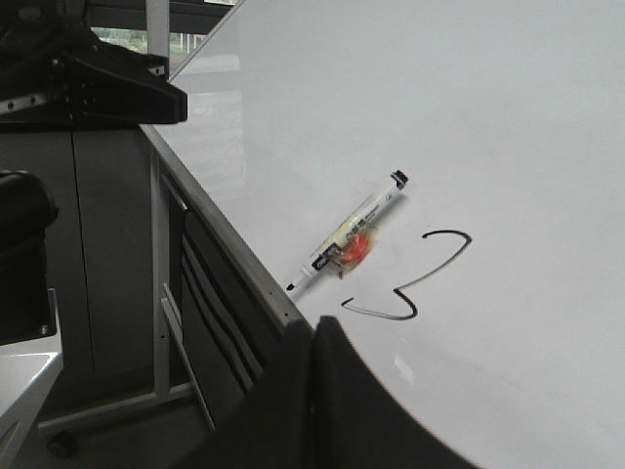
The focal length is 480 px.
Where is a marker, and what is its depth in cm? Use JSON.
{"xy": [376, 202], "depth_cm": 38.3}
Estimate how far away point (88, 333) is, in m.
1.194
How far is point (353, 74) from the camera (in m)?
0.540
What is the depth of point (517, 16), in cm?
43.2
